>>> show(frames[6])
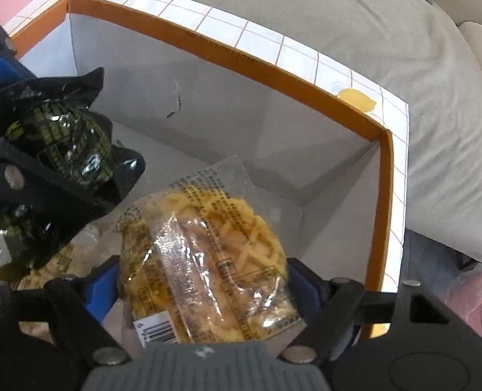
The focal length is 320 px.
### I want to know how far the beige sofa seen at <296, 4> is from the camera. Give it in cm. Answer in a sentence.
The depth is 41.4 cm.

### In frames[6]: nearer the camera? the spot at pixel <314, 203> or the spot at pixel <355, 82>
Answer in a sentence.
The spot at pixel <314, 203> sits closer.

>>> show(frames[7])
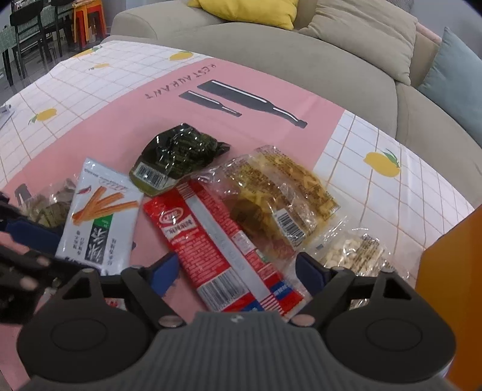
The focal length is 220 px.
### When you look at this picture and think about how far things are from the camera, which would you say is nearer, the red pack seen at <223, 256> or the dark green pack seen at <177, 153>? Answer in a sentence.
The red pack is nearer.

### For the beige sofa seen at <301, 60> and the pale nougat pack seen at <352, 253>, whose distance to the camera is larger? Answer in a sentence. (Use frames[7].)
The beige sofa sits farther back.

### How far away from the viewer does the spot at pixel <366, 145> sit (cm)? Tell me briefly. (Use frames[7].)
28.7 cm or so.

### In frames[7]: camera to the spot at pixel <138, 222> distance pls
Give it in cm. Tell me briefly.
Around 17.7 cm.

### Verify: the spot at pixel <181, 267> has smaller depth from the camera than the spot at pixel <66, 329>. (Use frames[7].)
Nope

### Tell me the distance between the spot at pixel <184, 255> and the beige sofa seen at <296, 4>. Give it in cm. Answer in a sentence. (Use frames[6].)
That's roughly 43.7 cm.

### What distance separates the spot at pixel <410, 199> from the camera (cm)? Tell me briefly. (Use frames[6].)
55.5 cm, roughly.

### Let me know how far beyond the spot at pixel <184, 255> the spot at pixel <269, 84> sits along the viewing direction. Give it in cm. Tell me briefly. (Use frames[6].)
5.1 cm more distance.

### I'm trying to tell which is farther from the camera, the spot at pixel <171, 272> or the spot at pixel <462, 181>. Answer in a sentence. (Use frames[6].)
The spot at pixel <462, 181> is further.

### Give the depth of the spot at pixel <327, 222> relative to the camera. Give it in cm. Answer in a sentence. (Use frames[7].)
The camera is 17.4 cm from the spot at pixel <327, 222>.

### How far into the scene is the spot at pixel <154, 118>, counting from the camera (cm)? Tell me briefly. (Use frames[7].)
25.9 cm from the camera.

